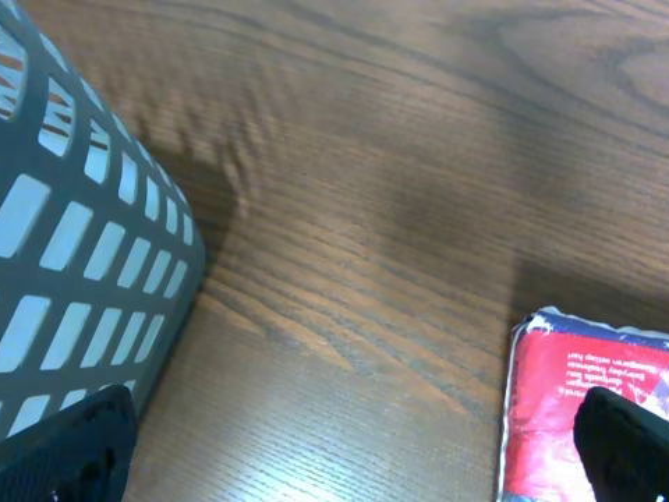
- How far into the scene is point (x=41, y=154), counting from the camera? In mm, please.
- 138 millimeters.
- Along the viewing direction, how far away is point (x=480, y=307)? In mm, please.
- 273 millimeters.
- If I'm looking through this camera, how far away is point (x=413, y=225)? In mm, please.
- 293 millimeters.
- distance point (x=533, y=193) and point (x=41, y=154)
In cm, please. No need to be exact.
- 26 centimeters.
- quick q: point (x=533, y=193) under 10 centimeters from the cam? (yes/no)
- No.
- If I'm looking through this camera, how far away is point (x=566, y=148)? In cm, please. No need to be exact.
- 29 centimeters.
